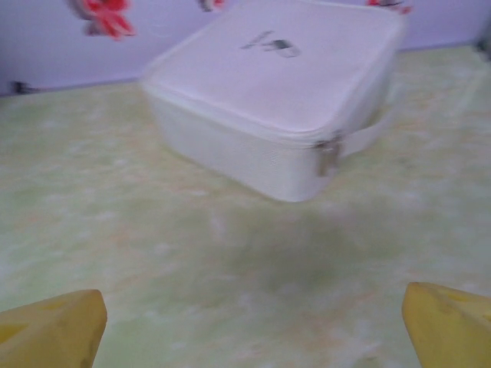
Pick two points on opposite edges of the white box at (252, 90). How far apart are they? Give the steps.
Physical size ≈ 29.1 cm
Edge pixels: (145, 72), (390, 114)
Size in pixels = √((390 - 145)² + (114 - 72)²) = 249 px
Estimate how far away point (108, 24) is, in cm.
44.7
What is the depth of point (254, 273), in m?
0.27
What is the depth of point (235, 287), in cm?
26.0
